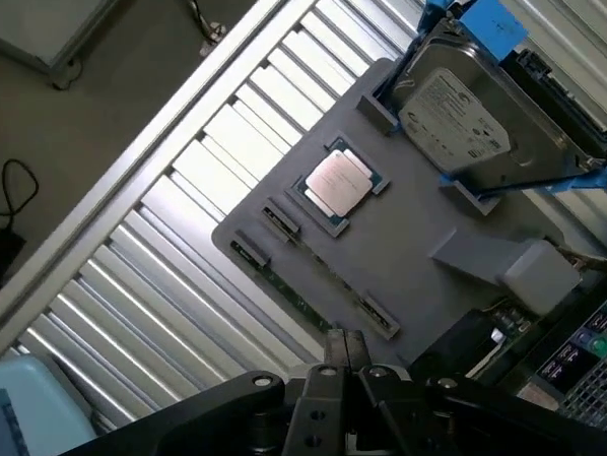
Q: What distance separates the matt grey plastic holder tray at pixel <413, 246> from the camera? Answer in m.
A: approximately 0.326 meters
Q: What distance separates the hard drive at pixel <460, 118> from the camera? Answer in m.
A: approximately 0.229 meters
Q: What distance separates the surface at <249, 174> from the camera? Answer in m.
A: approximately 0.339 meters
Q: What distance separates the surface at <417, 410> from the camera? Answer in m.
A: approximately 0.086 meters
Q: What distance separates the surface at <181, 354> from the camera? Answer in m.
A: approximately 0.348 meters
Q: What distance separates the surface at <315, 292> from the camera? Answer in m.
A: approximately 0.331 meters
